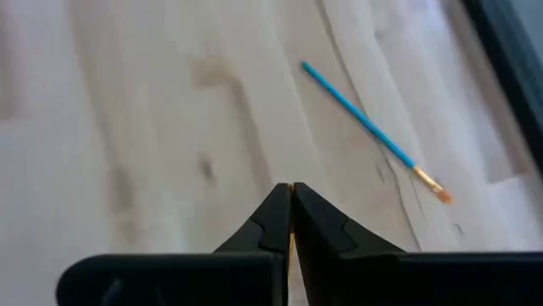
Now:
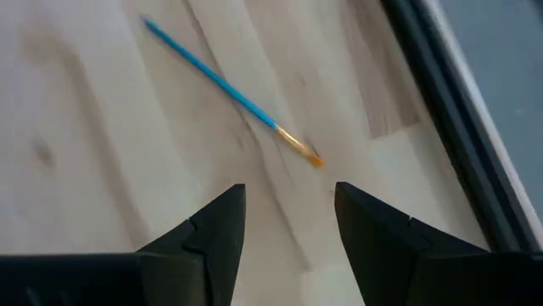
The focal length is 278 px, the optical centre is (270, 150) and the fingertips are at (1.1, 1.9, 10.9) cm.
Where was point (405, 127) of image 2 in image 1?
[514, 176]
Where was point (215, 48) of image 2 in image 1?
[362, 93]
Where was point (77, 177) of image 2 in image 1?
[236, 193]
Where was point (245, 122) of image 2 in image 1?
[386, 159]
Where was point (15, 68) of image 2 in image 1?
[186, 86]
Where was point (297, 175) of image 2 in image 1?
[428, 209]
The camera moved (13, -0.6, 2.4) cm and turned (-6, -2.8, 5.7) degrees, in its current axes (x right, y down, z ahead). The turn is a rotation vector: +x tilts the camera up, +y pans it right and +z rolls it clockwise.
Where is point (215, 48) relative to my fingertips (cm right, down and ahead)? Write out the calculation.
Match in image 1: (362, 93)
Lens distortion: small
Corrected for the turn = (362, 93) rotated by (6, 2.8, -5.7) degrees = (372, 51)
Disparity in x = 372 - 215 = 157 px
Pixels from centre = 372 - 270 = 102 px
Depth = (focal length * move right - pixels from centre * move ahead) / disparity = (278 * 13 - 102 * 2.4) / 157 = (3614 - 244.8) / 157 = 3369.2 / 157 = 21.5 cm
Right of the camera = (x - centre x) * depth / focal length = (215 - 270) * 21.5 / 278 = -4.3 cm
Down from the camera = (y - centre y) * depth / focal length = (48 - 150) * 21.5 / 278 = -7.9 cm
From the fingertips = (right, down, depth) - fingertips = (-4.3, -7.9, 21.5) - (1.1, 1.9, 10.9) = (-5.4, -9.8, 10.6) cm
Would the fingertips close on that exact spot? no
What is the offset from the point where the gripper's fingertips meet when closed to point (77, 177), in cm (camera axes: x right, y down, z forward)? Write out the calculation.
Match in image 1: (236, 193)
Lens distortion: small
Corrected for the turn = (236, 193) rotated by (6, 2.8, -5.7) degrees = (253, 166)
Disparity in x = 253 - 77 = 176 px
Pixels from centre = 253 - 270 = -17 px
Depth = (focal length * move right - pixels from centre * move ahead) / disparity = (278 * 13 - (-17) * 2.4) / 176 = (3614 - (-40.8)) / 176 = 3654.8 / 176 = 20.8 cm
Right of the camera ≈ -14.7 cm
Down from the camera ≈ 2.0 cm
From the fingertips = (right, down, depth) - fingertips = (-14.7, 2.0, 20.8) - (1.1, 1.9, 10.9) = (-15.8, 0.1, 9.9) cm
Would the fingertips close on that exact spot? no
